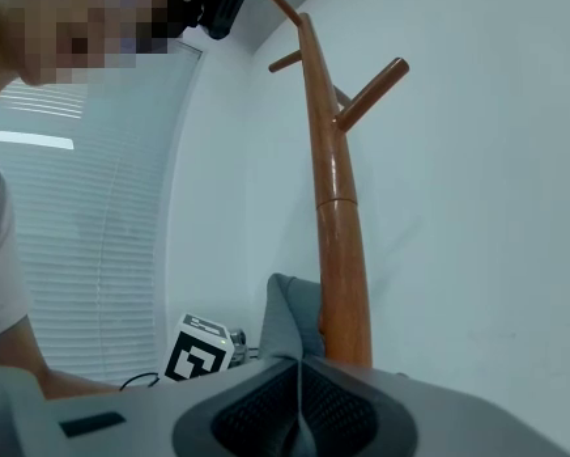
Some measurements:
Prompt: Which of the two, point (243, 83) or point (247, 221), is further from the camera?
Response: point (243, 83)

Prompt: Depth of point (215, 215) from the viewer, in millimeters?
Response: about 668 mm

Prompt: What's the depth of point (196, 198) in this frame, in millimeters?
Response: about 644 mm

